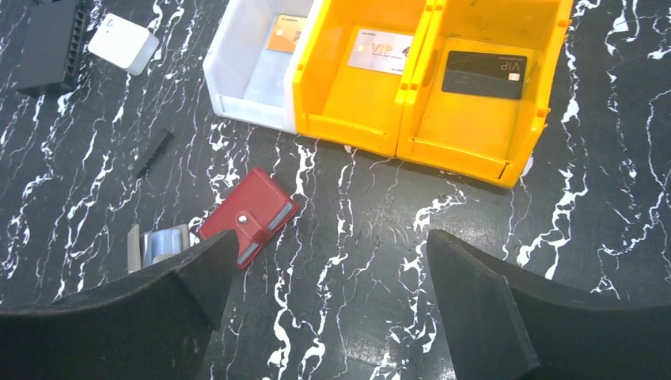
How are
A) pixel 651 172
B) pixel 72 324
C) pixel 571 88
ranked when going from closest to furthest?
pixel 72 324 < pixel 651 172 < pixel 571 88

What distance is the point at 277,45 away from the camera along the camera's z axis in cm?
47.1

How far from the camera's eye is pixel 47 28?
574 mm

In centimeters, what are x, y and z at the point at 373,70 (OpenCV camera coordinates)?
(4.7, -15.2, 42.6)

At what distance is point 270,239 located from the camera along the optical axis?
417mm

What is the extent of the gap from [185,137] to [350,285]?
0.31 m

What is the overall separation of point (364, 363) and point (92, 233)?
420 millimetres

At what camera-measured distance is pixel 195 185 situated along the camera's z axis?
461mm

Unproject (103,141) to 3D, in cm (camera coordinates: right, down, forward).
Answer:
(-35.7, -8.0, 52.1)

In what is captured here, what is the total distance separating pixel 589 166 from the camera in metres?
0.34

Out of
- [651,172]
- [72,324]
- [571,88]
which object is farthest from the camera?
[571,88]

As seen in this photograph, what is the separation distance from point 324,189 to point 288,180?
0.05 meters

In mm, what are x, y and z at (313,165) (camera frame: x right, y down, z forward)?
(-28, -35, 423)

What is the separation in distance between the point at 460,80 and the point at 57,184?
1.978ft

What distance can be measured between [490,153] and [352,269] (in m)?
0.20

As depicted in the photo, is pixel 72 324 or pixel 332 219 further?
pixel 332 219

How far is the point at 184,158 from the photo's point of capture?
1.558ft

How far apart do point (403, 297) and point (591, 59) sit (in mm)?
326

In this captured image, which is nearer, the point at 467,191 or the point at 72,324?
the point at 72,324

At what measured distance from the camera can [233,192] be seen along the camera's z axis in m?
0.41

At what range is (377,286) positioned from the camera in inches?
14.71

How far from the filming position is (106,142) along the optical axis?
519 millimetres

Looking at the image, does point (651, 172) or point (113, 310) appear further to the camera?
point (651, 172)
